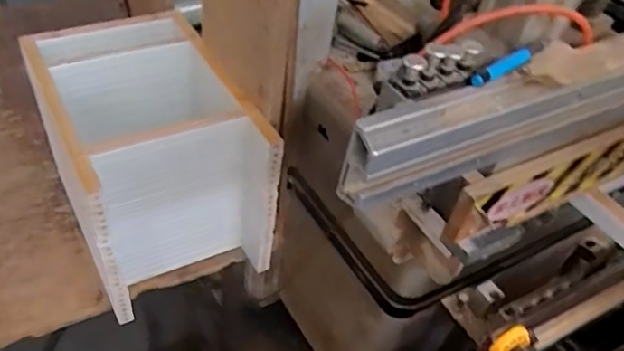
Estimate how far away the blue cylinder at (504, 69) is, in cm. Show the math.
Opposite edges: (470, 83), (531, 52)
Real span ≈ 6.0 cm
Span in the image = sqrt((531 - 470)^2 + (83 - 52)^2) = 68 px
Focal length ≈ 540 px
Distance = focal length * real span / span in the image = 540 * 6.0 / 68 = 47.6 cm
